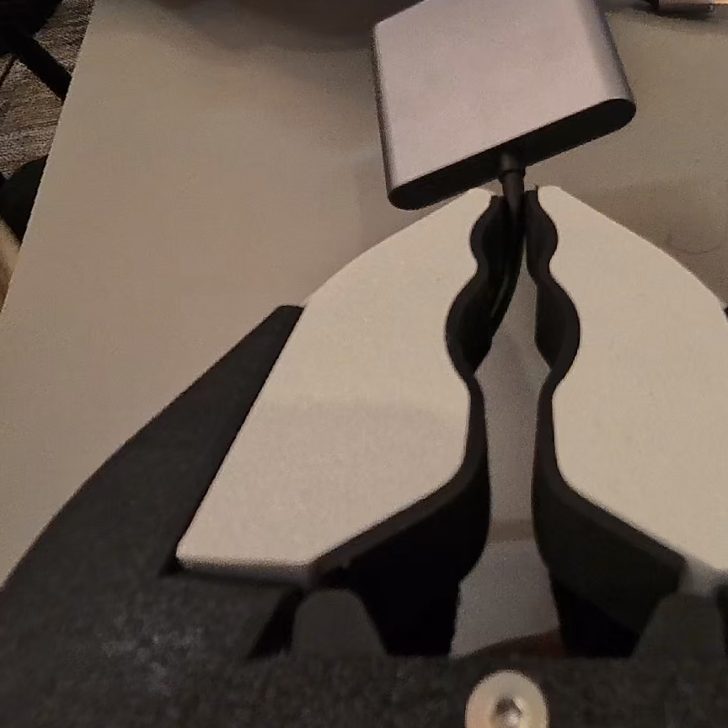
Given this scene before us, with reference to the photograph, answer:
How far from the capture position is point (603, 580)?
7.2 centimetres

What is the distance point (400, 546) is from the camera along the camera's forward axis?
7.2 centimetres

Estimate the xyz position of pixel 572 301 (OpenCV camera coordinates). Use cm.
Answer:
(3.0, -0.9, 9.1)

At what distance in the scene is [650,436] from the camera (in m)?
0.073

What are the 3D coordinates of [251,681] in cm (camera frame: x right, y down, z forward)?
(-0.7, 2.3, 5.9)

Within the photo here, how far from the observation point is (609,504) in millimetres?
68

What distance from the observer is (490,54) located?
0.461ft

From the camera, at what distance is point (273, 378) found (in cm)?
8.9

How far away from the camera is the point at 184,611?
0.069 m

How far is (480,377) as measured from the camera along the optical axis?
19.8cm

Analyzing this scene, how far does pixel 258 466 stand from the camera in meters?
0.079
